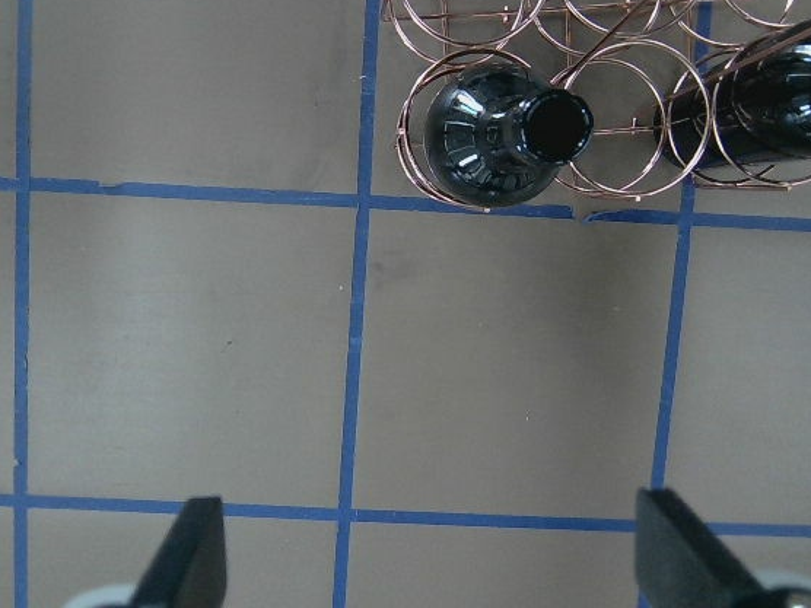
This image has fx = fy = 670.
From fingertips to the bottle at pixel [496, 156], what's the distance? 18.0cm.
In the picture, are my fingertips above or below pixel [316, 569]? Above.
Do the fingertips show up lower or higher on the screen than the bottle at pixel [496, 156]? Lower.
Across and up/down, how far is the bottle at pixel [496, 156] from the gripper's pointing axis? Right: 4.2cm, up: 9.0cm.
